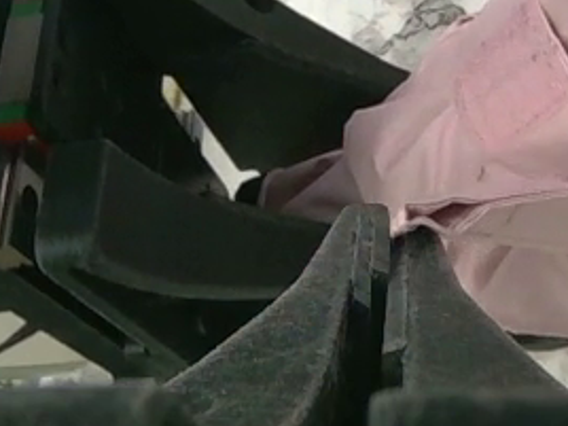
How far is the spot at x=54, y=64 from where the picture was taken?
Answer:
17.0 centimeters
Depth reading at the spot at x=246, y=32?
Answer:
20.2 centimeters
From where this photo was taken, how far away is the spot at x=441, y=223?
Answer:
16.5 centimeters
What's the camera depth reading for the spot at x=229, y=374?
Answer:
8.5 centimeters
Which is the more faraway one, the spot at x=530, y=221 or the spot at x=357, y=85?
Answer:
the spot at x=357, y=85
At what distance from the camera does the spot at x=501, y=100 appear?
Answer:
15.8 centimeters
